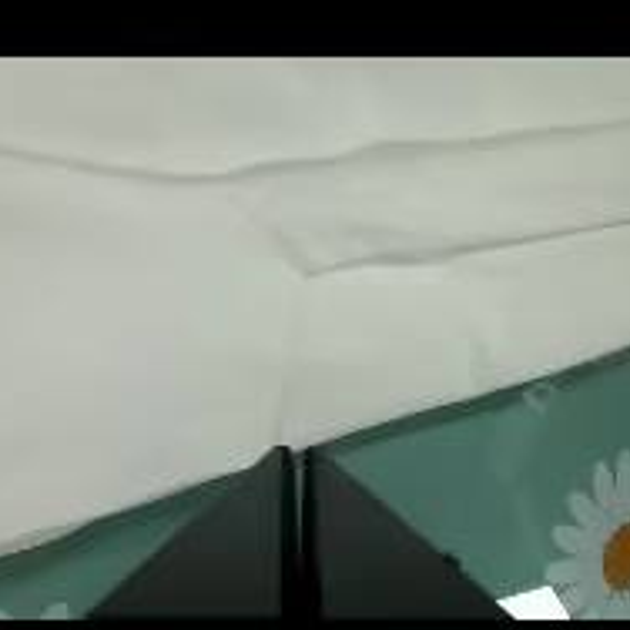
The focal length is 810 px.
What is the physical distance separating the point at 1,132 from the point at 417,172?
17.4 centimetres

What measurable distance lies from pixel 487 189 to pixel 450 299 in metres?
0.055

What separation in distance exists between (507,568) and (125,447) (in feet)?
0.669

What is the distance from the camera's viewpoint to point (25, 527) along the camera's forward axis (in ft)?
0.936

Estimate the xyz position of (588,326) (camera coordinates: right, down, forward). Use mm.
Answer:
(140, 6, 413)

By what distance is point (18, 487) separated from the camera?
0.284m

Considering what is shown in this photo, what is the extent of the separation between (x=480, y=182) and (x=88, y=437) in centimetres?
21.0

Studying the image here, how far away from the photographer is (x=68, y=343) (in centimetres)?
29.2

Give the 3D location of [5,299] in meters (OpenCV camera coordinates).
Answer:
(-0.108, -0.005, 0.281)

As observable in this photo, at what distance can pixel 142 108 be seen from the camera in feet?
0.986

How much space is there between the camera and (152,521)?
30.8 cm

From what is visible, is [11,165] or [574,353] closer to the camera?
[11,165]

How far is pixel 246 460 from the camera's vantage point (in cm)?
32.6

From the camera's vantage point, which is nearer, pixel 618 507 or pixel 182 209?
pixel 182 209

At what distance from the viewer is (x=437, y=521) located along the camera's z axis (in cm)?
37.3

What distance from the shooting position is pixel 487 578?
38.7 centimetres

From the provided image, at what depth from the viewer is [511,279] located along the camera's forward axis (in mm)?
389

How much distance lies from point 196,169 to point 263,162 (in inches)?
1.14

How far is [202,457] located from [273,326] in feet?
0.197

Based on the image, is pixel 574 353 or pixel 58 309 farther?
pixel 574 353

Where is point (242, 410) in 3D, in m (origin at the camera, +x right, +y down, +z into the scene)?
(-0.029, 0.039, 0.325)
